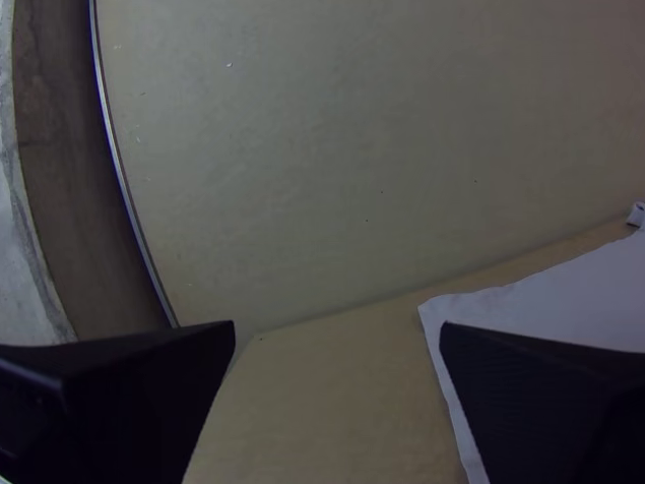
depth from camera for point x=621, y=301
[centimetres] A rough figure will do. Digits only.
26
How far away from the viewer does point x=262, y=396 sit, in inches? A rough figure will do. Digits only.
15
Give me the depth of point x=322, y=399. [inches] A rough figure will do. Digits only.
14
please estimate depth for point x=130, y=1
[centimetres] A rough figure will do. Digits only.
53
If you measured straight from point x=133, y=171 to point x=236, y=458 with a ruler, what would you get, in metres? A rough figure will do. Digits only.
0.55
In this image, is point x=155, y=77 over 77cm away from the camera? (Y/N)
N
